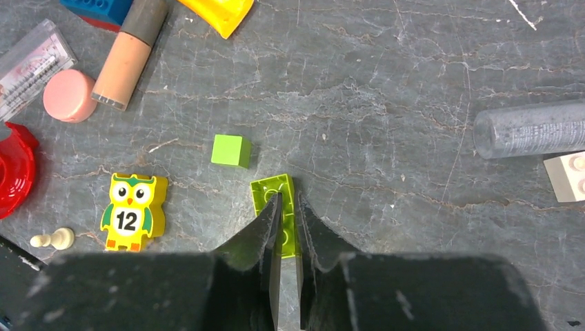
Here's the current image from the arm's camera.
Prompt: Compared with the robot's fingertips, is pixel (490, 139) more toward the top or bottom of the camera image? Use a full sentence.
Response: Pixel (490, 139) is nearer the top of the camera image than the robot's fingertips.

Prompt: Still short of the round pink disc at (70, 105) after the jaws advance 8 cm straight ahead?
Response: yes

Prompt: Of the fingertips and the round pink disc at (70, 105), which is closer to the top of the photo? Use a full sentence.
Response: The round pink disc at (70, 105) is closer to the top edge than the fingertips.

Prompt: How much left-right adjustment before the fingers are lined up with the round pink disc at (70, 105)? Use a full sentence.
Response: The horizontal offset in the image from the tool tip to the round pink disc at (70, 105) is 22.2 cm to the left.

